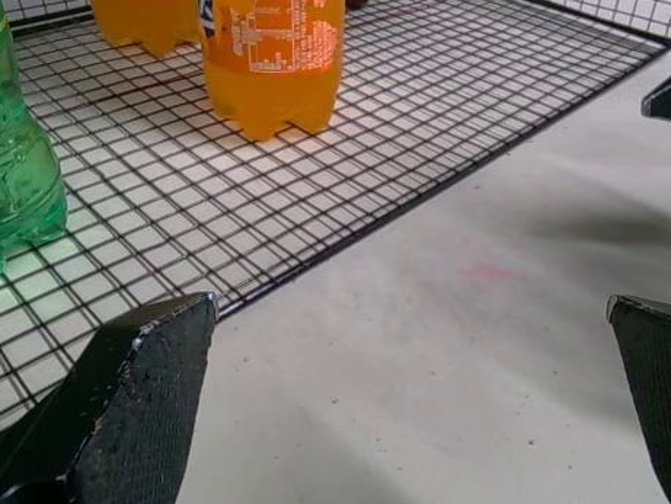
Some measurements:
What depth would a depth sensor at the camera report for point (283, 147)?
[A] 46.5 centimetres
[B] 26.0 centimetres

B

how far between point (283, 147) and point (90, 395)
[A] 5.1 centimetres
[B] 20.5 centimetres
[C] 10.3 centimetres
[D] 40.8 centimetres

B

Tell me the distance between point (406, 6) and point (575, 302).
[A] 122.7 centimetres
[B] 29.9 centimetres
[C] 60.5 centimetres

B

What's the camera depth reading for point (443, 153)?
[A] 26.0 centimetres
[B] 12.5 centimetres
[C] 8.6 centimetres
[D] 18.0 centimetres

A

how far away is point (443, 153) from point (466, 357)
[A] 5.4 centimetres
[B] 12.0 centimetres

B

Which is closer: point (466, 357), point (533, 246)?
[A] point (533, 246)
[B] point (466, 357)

B

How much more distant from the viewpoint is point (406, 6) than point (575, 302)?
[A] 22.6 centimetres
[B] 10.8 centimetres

A

